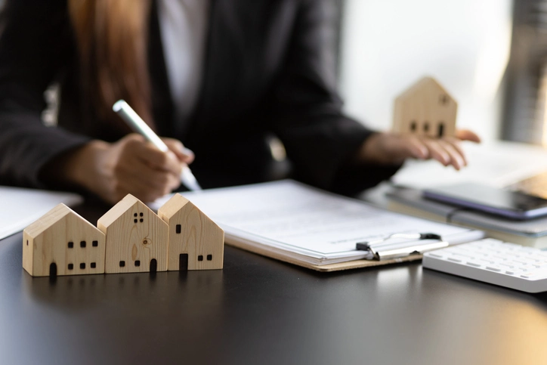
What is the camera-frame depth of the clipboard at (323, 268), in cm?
129.4
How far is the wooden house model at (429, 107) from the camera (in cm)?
155.8
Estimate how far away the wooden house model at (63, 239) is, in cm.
121.7
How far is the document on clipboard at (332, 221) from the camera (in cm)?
140.3
